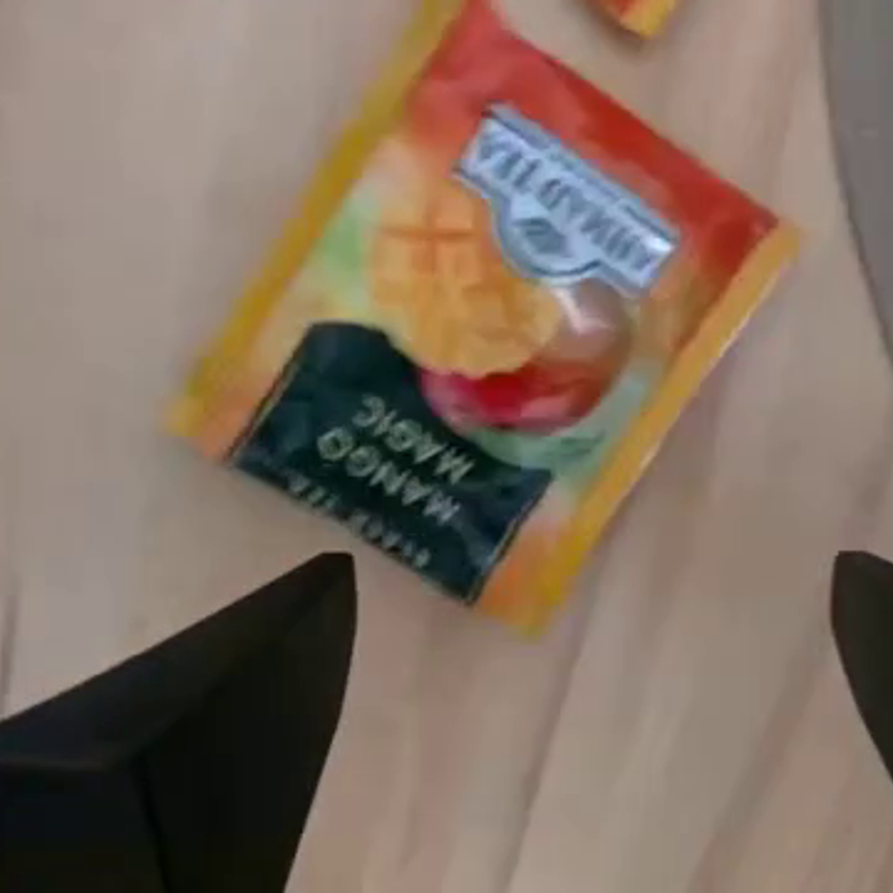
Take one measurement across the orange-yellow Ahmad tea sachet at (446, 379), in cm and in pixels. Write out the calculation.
Physical size ≈ 7.2 cm
Endpoints: (352, 527), (620, 110)
Apparent size = √((620 - 352)² + (527 - 110)²) = 496 px
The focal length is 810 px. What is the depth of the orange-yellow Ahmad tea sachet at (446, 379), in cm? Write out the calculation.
Depth = focal length · physical size / apparent size = 810 · 7.2 / 496 = 11.8 cm
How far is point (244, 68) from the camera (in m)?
0.111
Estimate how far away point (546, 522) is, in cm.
12.5
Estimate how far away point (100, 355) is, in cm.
11.5
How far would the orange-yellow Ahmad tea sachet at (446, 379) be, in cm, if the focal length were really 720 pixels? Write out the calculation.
Depth = focal length · physical size / apparent size = 720 · 7.2 / 496 = 10.5 cm
